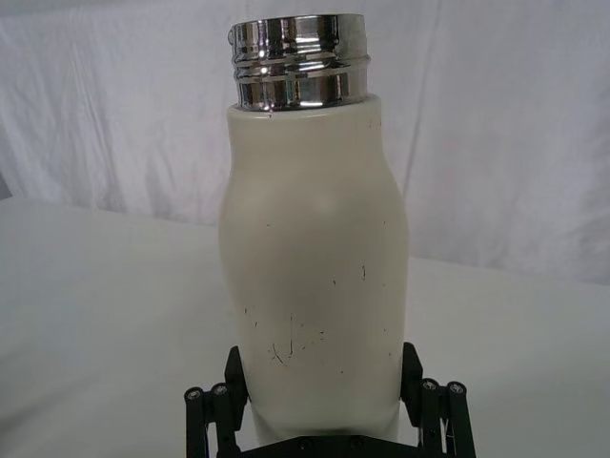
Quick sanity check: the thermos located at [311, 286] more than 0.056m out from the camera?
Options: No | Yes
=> Yes
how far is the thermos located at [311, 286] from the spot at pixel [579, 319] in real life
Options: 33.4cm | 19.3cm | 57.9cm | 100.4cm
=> 33.4cm
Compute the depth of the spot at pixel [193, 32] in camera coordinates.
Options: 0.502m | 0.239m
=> 0.502m
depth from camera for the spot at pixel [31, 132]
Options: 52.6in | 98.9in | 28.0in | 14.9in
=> 28.0in
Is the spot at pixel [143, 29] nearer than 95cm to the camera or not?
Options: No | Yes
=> Yes
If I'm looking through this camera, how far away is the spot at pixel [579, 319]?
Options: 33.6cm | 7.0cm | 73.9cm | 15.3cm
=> 33.6cm
